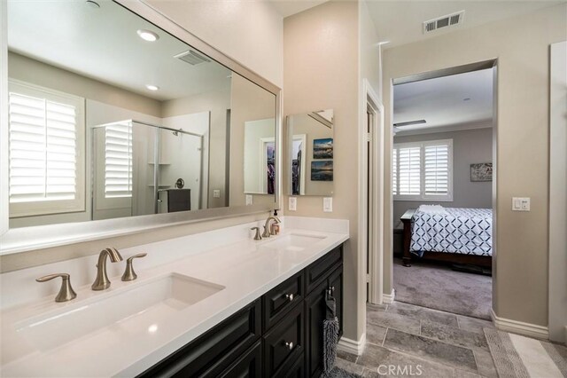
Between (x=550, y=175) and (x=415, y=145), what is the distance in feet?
15.9

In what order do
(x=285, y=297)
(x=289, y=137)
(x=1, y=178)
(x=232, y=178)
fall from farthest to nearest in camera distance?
(x=289, y=137)
(x=232, y=178)
(x=285, y=297)
(x=1, y=178)

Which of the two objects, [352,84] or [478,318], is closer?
[352,84]

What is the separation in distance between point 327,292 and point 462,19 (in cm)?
276

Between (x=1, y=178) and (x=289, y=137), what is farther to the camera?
(x=289, y=137)

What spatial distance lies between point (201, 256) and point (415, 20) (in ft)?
9.20

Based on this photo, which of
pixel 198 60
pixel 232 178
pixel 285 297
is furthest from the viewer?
pixel 232 178

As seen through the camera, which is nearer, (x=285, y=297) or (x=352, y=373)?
(x=285, y=297)

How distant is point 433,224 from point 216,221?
3.90 m

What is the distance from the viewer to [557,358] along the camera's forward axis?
1984mm

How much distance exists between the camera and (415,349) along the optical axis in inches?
83.3

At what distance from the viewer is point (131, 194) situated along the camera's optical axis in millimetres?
1189

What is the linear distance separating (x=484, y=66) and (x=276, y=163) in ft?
7.60

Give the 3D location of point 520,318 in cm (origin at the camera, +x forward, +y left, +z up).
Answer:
(233, -214, -117)

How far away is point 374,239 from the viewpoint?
9.34 feet

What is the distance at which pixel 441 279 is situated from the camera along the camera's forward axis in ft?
12.2

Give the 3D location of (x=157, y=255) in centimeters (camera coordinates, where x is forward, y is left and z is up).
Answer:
(128, 63, -33)

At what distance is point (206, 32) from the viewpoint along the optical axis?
1545 mm

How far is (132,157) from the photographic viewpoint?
121 cm

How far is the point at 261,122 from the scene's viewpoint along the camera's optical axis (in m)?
2.12

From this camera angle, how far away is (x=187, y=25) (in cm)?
142

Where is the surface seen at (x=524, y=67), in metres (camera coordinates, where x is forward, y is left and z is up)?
(2.32, -2.17, 1.09)

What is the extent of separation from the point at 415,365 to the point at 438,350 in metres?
0.32
